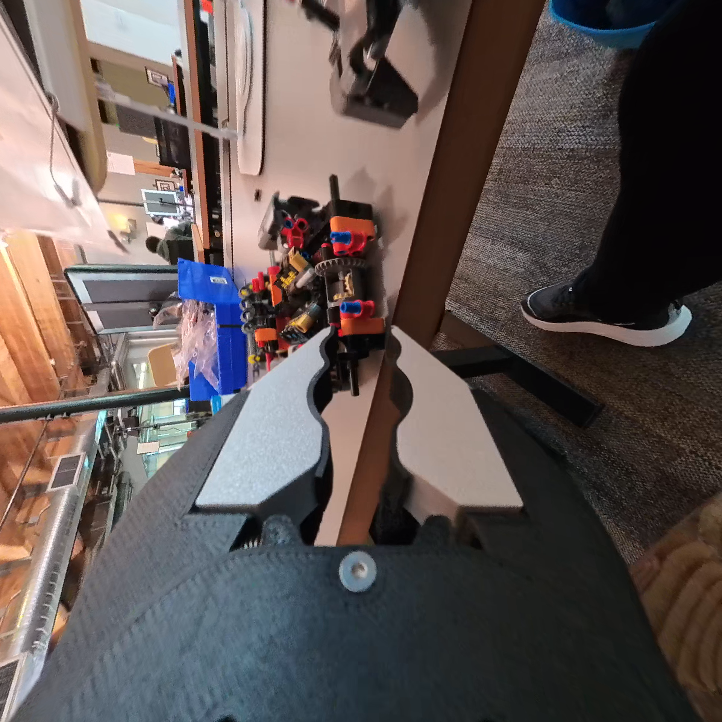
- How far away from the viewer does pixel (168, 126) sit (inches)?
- Depth: 112.9 in.
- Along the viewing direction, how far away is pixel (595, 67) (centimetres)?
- That's 68.4 cm.
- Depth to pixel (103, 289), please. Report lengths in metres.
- Roughly 0.761 m.
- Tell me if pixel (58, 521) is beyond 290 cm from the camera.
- Yes.
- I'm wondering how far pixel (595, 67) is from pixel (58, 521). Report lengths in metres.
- Straight line: 6.385 m.
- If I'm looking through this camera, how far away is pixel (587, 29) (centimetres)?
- Estimated at 48.0 cm.
